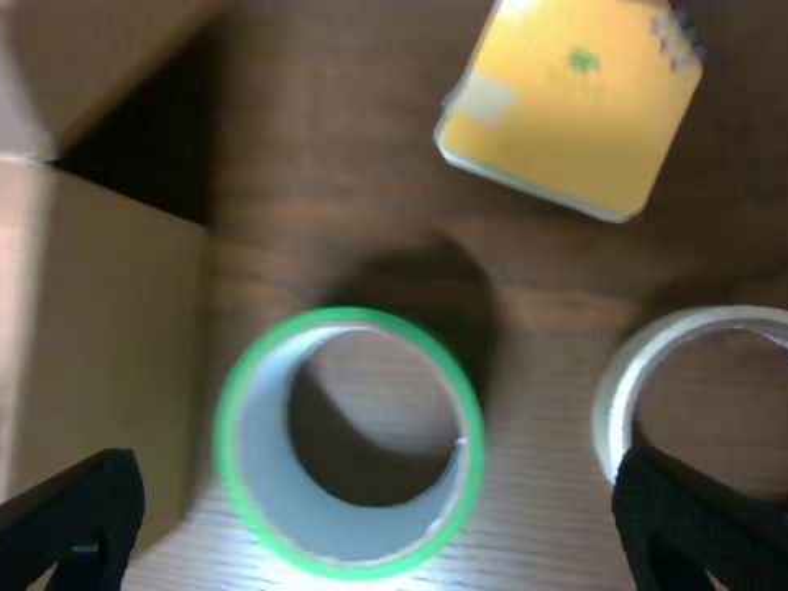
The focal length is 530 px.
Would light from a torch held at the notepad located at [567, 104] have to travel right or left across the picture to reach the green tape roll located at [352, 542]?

left

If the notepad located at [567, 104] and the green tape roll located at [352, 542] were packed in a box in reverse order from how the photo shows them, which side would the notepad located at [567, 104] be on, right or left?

left

